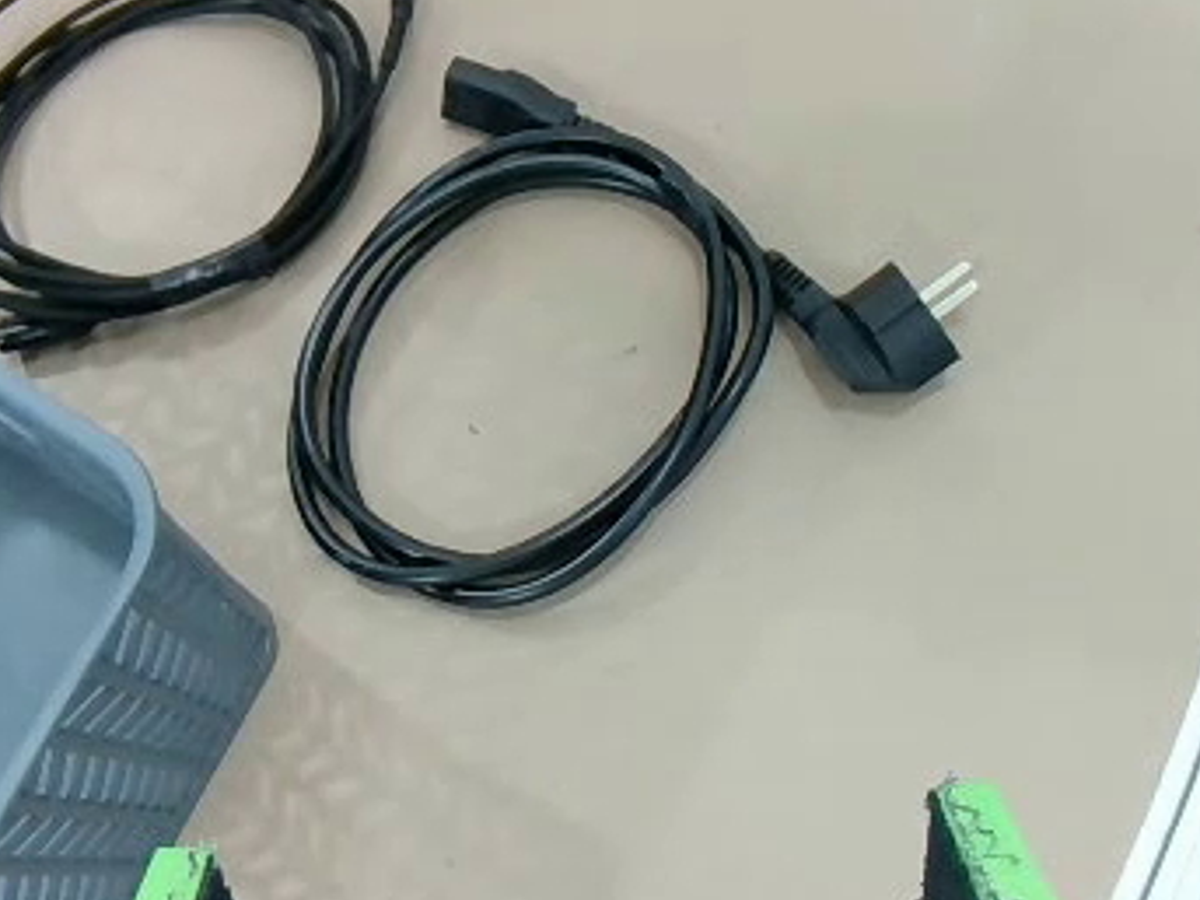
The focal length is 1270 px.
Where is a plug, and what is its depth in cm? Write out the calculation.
Location: (879, 337)
Edges: (867, 391), (874, 275)
Apparent span = √((874 − 867)² + (391 − 275)²) = 116 px
Actual span ≈ 3.5 cm
Distance = focal length × actual span / apparent span = 1270 × 3.5 / 116 = 38.3 cm
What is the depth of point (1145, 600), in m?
0.366
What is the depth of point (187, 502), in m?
0.397
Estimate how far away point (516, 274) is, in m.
0.413
